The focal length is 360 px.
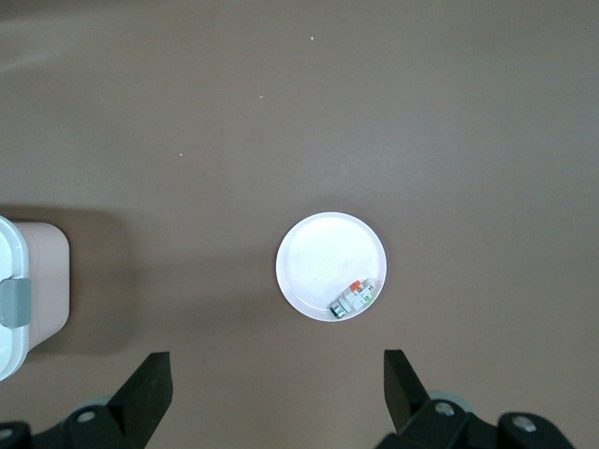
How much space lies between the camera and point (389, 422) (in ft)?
2.088

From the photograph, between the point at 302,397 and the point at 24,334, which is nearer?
the point at 24,334

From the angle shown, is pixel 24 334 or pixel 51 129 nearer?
pixel 24 334

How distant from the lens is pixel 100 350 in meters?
0.638

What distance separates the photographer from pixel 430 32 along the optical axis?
591mm

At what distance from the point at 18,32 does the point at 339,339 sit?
2.469 ft

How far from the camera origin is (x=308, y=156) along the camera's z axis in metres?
0.609

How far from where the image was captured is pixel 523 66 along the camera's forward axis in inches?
23.31

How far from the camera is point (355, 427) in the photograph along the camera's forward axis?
25.12 inches

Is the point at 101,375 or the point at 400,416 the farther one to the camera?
the point at 101,375

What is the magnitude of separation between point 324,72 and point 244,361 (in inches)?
20.21

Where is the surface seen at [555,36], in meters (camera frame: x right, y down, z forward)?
(0.416, -0.310, 0.588)

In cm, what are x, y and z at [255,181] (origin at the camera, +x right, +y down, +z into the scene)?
(-7.9, -7.5, 61.4)

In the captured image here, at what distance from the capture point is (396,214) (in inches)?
24.13

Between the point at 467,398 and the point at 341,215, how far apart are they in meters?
0.394

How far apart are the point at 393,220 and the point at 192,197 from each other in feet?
1.129

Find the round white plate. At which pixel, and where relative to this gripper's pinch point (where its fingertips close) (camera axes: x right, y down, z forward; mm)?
(319,262), offset (42, 2, 454)

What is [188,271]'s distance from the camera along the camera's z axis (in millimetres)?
626
